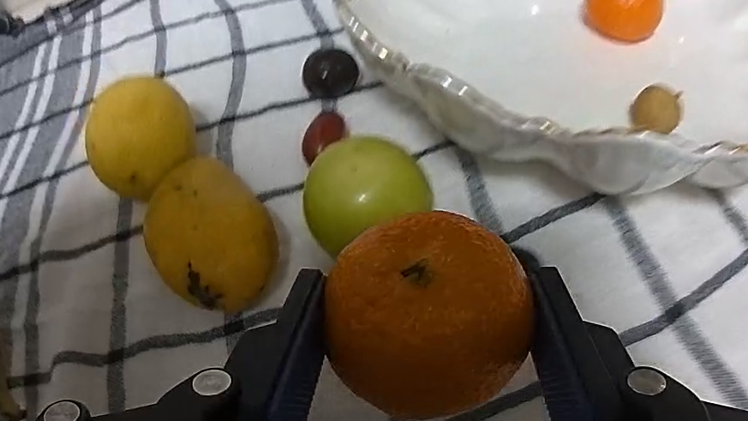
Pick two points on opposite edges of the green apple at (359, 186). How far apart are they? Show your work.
Actual size ≈ 4.4 cm
Edges: (304, 214), (415, 159)
Size in pixels = √((415 − 304)² + (214 − 159)²) = 124 px
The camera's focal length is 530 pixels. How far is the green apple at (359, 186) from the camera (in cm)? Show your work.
Depth = focal length × actual size / size in pixels = 530 × 4.4 / 124 = 18.8 cm
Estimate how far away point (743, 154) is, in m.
0.15
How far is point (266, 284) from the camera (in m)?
0.18
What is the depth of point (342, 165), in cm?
18.1
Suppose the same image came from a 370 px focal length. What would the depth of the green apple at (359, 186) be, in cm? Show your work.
Depth = focal length × actual size / size in pixels = 370 × 4.4 / 124 = 13.1 cm
